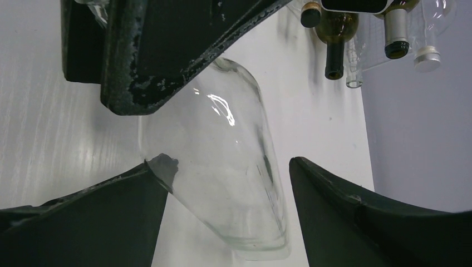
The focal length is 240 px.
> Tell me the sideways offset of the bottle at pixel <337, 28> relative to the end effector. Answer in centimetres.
18.2 to the right
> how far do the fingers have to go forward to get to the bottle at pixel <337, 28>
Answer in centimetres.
32.9
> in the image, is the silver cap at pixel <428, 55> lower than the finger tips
no
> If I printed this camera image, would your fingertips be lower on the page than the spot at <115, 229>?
no
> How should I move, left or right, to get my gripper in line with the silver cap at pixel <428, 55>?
right
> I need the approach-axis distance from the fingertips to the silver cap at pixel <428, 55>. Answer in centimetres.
24.7
